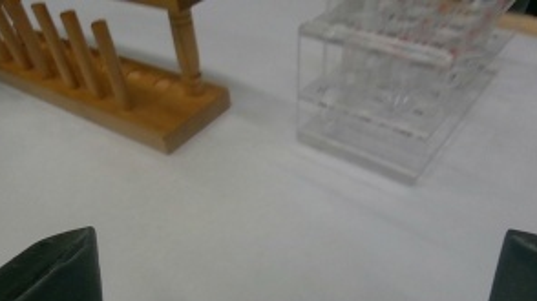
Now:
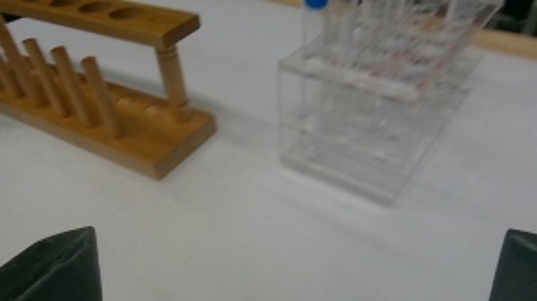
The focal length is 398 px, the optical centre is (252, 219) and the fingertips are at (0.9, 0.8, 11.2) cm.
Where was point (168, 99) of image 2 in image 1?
[181, 73]
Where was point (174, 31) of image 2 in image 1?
out of view
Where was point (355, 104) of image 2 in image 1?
[378, 78]
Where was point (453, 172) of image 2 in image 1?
[480, 153]
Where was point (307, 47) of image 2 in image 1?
[330, 13]
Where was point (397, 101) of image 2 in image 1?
[427, 67]
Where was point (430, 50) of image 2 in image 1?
[461, 18]
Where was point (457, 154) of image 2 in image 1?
[484, 134]
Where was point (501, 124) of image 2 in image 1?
[531, 105]
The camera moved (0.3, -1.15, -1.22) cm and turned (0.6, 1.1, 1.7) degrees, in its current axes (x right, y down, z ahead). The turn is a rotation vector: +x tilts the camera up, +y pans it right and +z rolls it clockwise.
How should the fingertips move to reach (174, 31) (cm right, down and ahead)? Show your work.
Same point in image 1: out of view, so can't triangulate
Depth ≈ 23.0 cm
Right of the camera = (x - centre x) * depth / focal length = (174 - 252) * 23.0 / 398 = -4.5 cm
Down from the camera = (y - centre y) * depth / focal length = (31 - 219) * 23.0 / 398 = -10.9 cm
From the fingertips = (right, down, depth) - fingertips = (-4.5, -10.9, 23.0) - (0.9, 0.8, 11.2) = (-5.4, -11.7, 11.8) cm
Between the fingers? no
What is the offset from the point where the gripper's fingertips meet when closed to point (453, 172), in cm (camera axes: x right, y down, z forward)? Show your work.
Same point in image 1: (480, 153)
Lens distortion: small
Corrected for the turn = (480, 153) rotated by (-0.6, -1.1, -1.7) degrees = (468, 151)
Disparity in y = 151 - 172 = -21 px
Pixels from centre = 151 - 219 = -68 px
Depth = (focal length * move down - pixels from centre * move ahead) / disparity = (398 * (-1.15) - (-68) * (-1.22)) / (-21) = (-457.7 - 82.96) / (-21) = -540.66 / (-21) = 25.7 cm
Right of the camera ≈ 13.1 cm
Down from the camera ≈ -3.1 cm
From the fingertips = (right, down, depth) - fingertips = (13.1, -3.1, 25.7) - (0.9, 0.8, 11.2) = (12.2, -3.9, 14.5) cm
Between the fingers? no
